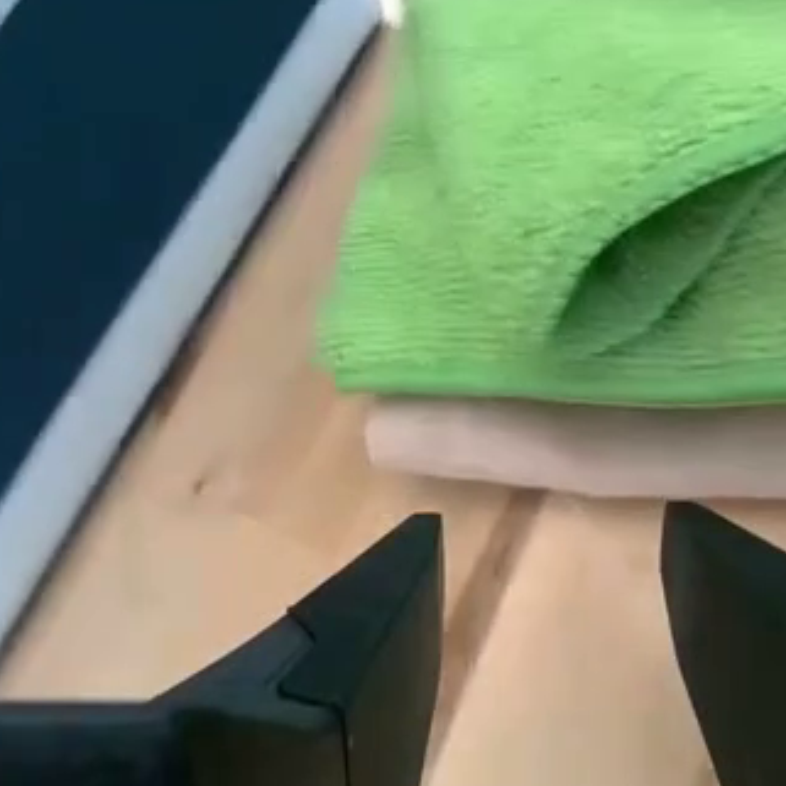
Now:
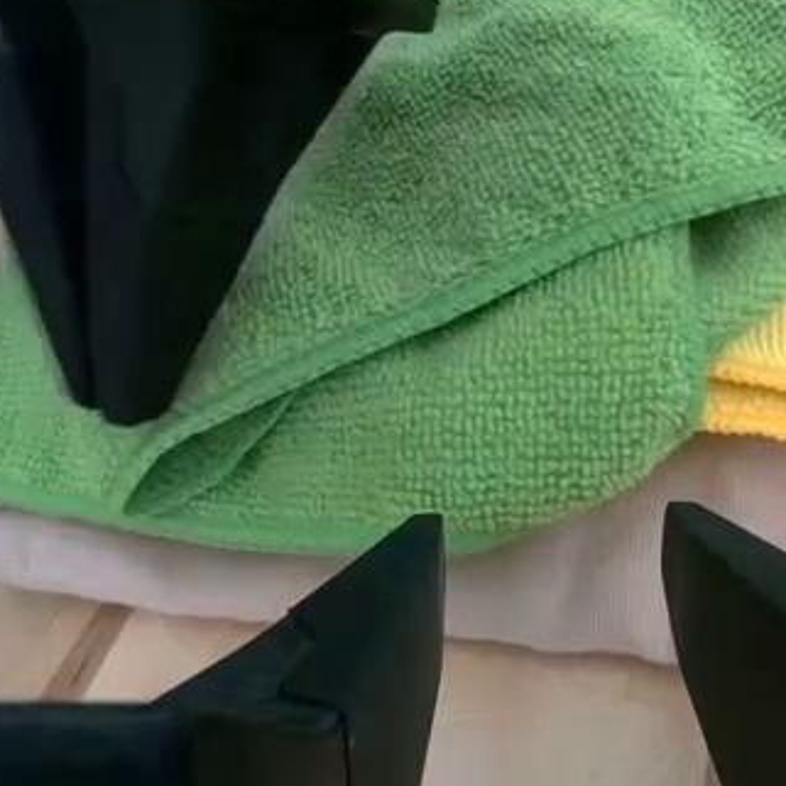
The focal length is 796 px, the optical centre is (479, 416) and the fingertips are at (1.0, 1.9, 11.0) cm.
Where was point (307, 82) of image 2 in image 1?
out of view
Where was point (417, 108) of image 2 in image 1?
out of view
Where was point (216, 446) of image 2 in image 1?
[633, 282]
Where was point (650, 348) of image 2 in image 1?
out of view
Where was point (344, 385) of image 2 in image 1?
out of view
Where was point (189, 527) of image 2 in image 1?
[610, 389]
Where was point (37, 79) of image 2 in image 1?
out of view
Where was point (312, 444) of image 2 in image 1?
[766, 272]
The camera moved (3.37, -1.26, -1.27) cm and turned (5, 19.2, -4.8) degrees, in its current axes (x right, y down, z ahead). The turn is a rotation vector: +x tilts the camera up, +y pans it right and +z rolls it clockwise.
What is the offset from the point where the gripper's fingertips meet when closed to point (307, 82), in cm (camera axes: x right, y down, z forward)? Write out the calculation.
Match in image 1: out of view, so can't triangulate
Estimated depth: about 11.2 cm
Right of the camera = (x - centre x) * depth / focal length = (307 - 479) * 11.2 / 796 = -2.4 cm
Down from the camera = (y - centre y) * depth / focal length = (82 - 416) * 11.2 / 796 = -4.7 cm
Offset = (right, down, depth) - fingertips = (-2.4, -4.7, 11.2) - (1.0, 1.9, 11.0) = (-3.4, -6.6, 0.2) cm
Between the fingers? no
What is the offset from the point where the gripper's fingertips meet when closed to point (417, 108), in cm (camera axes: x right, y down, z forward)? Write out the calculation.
Match in image 1: out of view, so can't triangulate
Estimated depth: about 13.5 cm
Right of the camera = (x - centre x) * depth / focal length = (417 - 479) * 13.5 / 796 = -1.1 cm
Down from the camera = (y - centre y) * depth / focal length = (108 - 416) * 13.5 / 796 = -5.2 cm
Offset = (right, down, depth) - fingertips = (-1.1, -5.2, 13.5) - (1.0, 1.9, 11.0) = (-2.1, -7.1, 2.5) cm
Between the fingers? no
